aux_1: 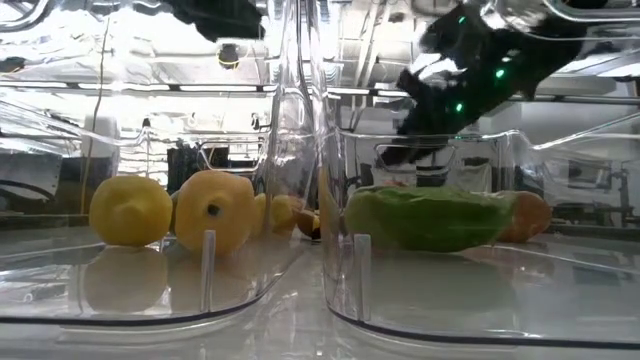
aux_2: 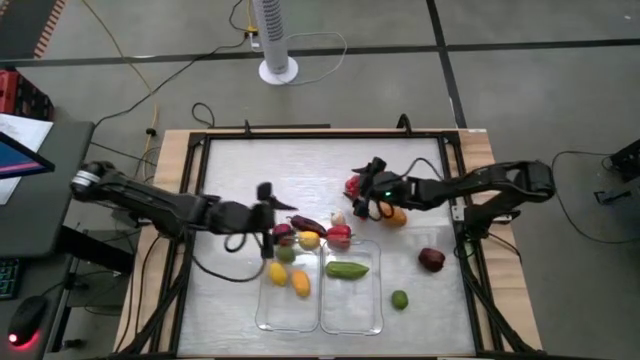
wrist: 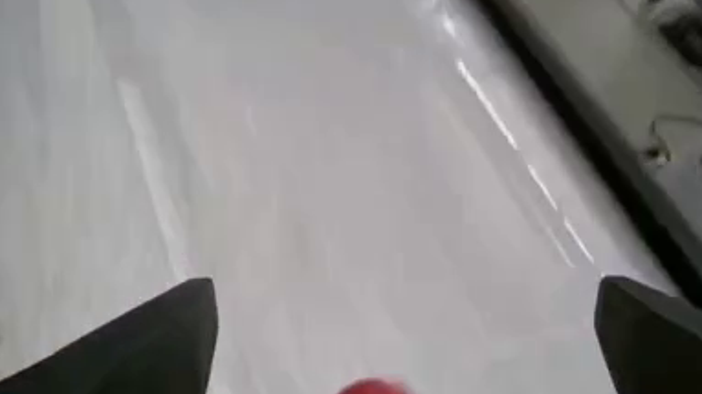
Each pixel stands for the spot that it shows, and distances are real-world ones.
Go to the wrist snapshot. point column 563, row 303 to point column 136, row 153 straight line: 18.9 centimeters.
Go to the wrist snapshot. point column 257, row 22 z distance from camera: 30.7 centimeters.
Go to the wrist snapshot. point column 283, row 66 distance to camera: 29.2 centimeters.
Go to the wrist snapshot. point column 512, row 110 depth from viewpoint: 33.7 centimeters.
